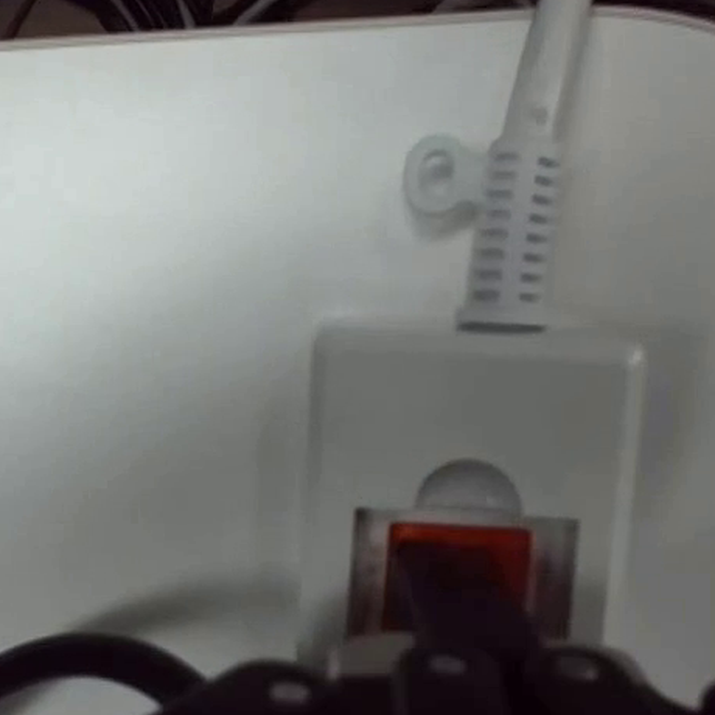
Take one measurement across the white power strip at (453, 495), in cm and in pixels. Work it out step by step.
Real size ≈ 4.8 cm
Opposite edges: (307, 491), (630, 501)
Size in pixels = sqrt((630 - 307)^2 + (501 - 491)^2) = 323 px
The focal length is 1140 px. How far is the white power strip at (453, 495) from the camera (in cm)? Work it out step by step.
Distance = focal length * real size / size in pixels = 1140 * 4.8 / 323 = 16.9 cm
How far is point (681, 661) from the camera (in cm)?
21.0
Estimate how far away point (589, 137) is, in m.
0.194
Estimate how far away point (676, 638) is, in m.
0.209
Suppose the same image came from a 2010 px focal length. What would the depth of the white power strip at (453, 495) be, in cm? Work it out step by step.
Distance = focal length * real size / size in pixels = 2010 * 4.8 / 323 = 29.9 cm
